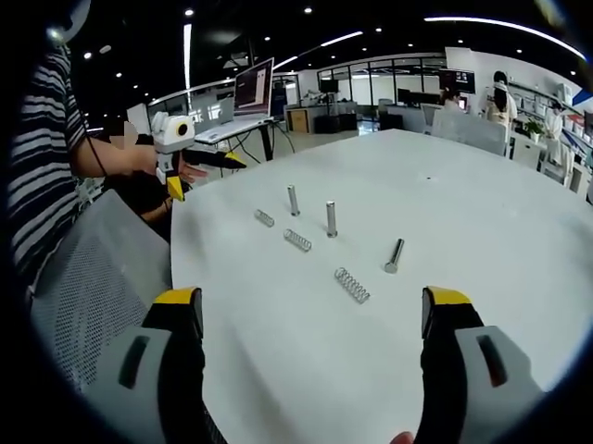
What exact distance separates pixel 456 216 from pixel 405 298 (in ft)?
0.81

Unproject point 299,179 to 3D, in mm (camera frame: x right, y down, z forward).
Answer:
(-15, -91, 564)

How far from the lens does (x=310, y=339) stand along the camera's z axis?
0.17 meters

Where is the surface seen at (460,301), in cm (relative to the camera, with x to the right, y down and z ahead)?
(8.0, 4.6, 6.9)

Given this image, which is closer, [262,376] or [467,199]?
[262,376]

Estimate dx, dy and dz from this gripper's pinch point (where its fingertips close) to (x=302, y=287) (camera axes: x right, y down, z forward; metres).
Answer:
(-0.007, 0.035, 0.112)

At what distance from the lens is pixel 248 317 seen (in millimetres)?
200

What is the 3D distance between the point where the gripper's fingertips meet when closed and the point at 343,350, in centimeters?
8.9

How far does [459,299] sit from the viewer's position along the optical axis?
71mm

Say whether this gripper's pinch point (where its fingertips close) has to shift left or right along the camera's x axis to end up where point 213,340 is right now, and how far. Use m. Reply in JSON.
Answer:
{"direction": "left", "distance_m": 0.108}

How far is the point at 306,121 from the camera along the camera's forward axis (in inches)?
181.01

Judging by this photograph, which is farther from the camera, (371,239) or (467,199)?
(467,199)

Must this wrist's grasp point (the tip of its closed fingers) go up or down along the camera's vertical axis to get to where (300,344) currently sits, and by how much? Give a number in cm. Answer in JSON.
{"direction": "down", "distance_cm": 7.5}

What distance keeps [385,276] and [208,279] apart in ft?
0.83

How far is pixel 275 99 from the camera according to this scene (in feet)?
16.80

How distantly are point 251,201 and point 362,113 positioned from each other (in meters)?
5.43

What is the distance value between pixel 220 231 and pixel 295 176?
0.31 m

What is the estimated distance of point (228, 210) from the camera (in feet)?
1.47

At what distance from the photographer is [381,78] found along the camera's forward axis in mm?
4353

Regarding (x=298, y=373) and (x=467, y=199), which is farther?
(x=467, y=199)

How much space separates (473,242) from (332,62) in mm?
6555

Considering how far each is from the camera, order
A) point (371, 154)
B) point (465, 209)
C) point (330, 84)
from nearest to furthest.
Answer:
point (465, 209) < point (371, 154) < point (330, 84)

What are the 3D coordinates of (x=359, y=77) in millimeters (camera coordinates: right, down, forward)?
(1612, -4013, 4725)

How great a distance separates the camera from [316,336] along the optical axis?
0.17m

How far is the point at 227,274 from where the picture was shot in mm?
267

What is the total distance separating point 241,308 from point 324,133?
490.8cm

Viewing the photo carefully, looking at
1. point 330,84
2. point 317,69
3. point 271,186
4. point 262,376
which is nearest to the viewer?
point 262,376
